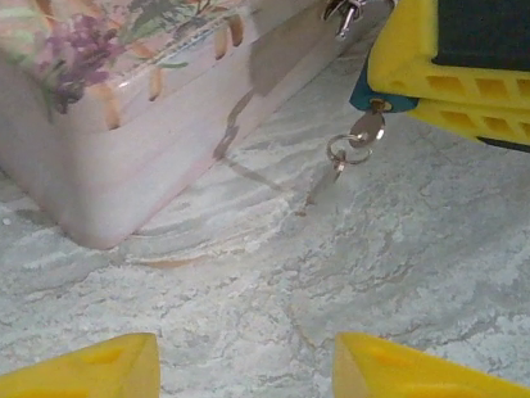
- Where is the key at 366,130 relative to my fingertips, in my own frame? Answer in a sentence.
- The fingertips will meet the key at 366,130 after a gripper-frame move of 4.1 centimeters right, 1.1 centimeters up and 9.2 centimeters forward.
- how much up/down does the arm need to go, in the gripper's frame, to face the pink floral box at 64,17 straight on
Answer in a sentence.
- For the arm to point straight at the pink floral box at 64,17, its up/down shift in the gripper's own frame is 5.3 centimeters up.
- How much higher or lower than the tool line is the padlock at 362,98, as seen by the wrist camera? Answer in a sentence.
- In the gripper's frame, the padlock at 362,98 sits relative to its pointing line, up or down, at 2.1 centimeters up.
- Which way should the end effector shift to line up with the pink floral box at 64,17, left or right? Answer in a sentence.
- Aligning the TCP with the pink floral box at 64,17 requires a shift to the left.
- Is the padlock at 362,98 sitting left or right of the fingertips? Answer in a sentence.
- To grasp the padlock at 362,98, the jaws have to slide right.
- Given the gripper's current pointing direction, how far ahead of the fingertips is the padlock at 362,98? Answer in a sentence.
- For the fingertips to be even with the padlock at 362,98, the arm must advance 9.5 centimeters.
